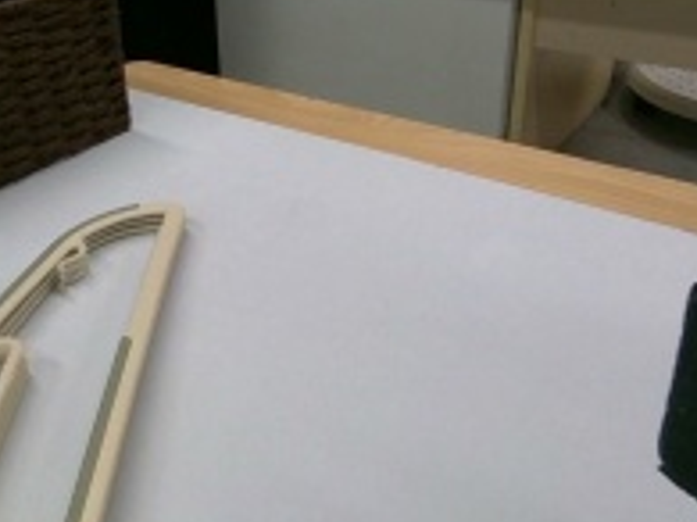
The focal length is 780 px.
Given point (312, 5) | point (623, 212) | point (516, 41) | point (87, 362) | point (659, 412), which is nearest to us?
point (659, 412)

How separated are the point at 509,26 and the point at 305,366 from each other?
4.269 ft

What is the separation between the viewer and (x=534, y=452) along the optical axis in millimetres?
319

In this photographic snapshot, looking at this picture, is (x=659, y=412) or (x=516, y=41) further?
(x=516, y=41)

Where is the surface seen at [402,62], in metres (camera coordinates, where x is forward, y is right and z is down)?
(1.659, 0.106, -0.415)

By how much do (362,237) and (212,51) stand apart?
131.3 centimetres

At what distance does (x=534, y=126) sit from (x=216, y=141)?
4.034ft

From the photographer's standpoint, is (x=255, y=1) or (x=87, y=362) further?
(x=255, y=1)

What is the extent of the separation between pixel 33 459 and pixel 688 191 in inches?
16.69

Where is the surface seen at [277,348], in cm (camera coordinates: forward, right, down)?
(37.2, -3.5, 4.2)

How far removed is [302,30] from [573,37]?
1.858 ft

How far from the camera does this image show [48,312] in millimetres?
396

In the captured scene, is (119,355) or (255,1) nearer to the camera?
(119,355)

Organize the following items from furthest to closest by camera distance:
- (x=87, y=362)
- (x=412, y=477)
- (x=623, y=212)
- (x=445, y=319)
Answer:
(x=623, y=212), (x=445, y=319), (x=87, y=362), (x=412, y=477)

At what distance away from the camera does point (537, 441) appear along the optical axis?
32.4 cm

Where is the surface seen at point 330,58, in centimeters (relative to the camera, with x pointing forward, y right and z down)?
(173.5, -4.4, -44.7)

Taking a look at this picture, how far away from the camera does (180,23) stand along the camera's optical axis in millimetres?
1539

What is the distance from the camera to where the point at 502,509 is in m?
0.296

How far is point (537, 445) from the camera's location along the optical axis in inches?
12.71

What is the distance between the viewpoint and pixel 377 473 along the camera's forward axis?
0.309 meters

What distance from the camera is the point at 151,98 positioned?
634mm

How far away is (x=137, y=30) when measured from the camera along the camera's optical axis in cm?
145.1

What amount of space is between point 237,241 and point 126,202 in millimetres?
92
